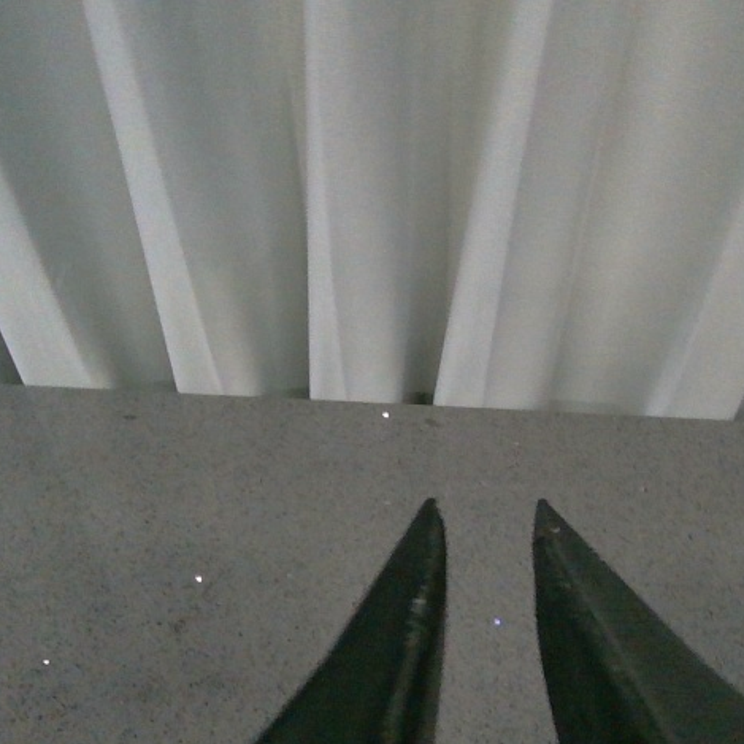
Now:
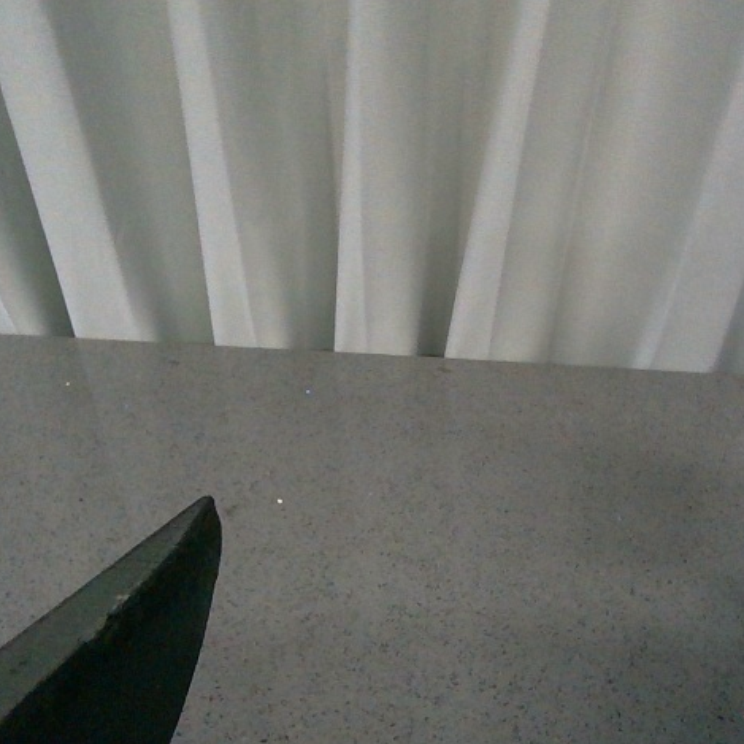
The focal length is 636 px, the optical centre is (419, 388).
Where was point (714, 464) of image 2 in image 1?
[740, 549]
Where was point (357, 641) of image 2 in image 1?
out of view
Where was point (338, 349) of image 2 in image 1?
[314, 398]
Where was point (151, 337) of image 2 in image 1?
[106, 385]
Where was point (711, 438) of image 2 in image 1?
[735, 512]
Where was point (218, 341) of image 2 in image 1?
[180, 391]
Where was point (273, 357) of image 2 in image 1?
[241, 409]
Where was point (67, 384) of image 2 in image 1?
[7, 448]
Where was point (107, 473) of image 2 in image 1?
[39, 573]
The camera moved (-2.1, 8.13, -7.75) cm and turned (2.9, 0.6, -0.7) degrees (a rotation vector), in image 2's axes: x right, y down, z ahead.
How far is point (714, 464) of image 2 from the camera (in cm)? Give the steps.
In image 1: (740, 549)
Lens distortion: small
With the camera's turn undone = (740, 549) rotated by (-2.9, -0.6, 0.7) degrees = (734, 587)
Disparity in y = 587 − 464 = 123 px
Pixels from centre = 587 − 388 = 199 px
Depth = (focal length × move down − pixels from centre × move ahead) ÷ disparity = (636 × 8.13 − 199 × (-7.75)) ÷ 123 = (5170.68 − (-1542.25)) ÷ 123 = 6712.93 ÷ 123 = 54.6 cm
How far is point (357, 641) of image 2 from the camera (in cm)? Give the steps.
In image 1: out of view, so can't triangulate
Depth by eye ≈ 38.4 cm
